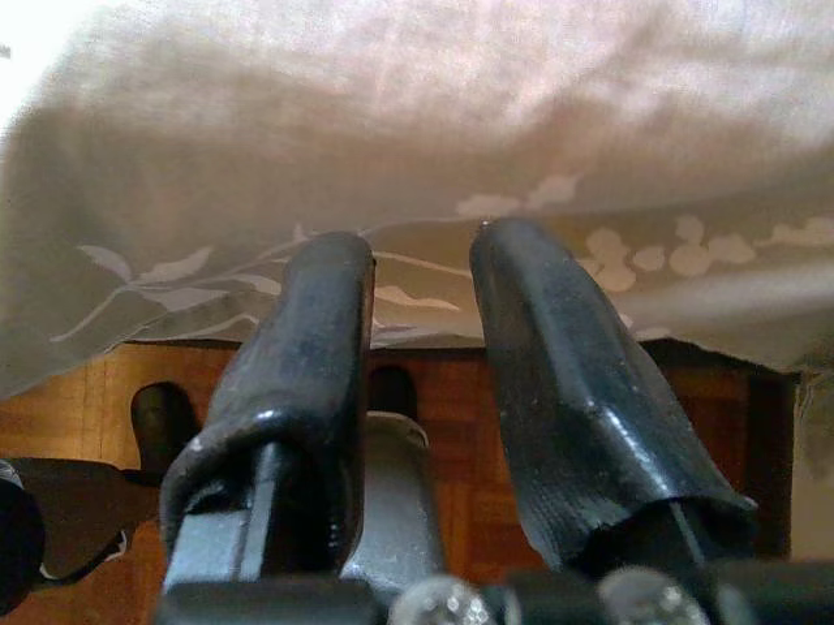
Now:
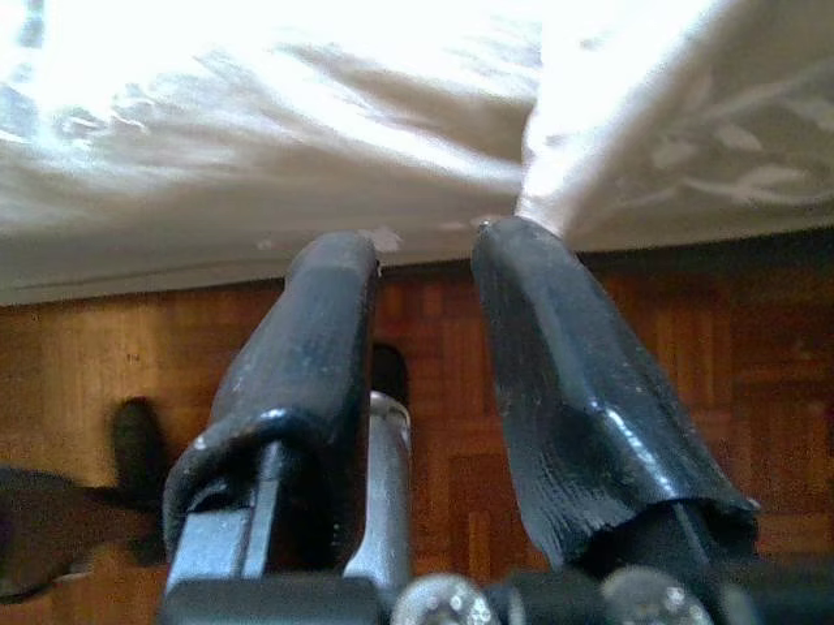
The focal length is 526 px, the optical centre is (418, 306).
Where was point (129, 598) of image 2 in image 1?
out of view
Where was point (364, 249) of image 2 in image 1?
on the gripper
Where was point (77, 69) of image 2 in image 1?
out of view
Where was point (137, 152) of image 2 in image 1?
out of view
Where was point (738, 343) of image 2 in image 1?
hidden
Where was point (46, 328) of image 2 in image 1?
out of view
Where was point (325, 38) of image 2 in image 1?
out of view
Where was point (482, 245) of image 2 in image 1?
on the gripper
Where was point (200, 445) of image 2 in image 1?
on the gripper
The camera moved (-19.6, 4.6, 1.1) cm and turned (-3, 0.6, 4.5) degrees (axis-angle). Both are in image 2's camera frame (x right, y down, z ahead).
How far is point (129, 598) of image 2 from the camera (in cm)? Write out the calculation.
Same point in image 1: out of view, so can't triangulate
Depth ≈ 68.3 cm
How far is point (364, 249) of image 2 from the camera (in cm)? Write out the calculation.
Same point in image 1: it moves with the camera, so can't triangulate
Depth ≈ 8.5 cm
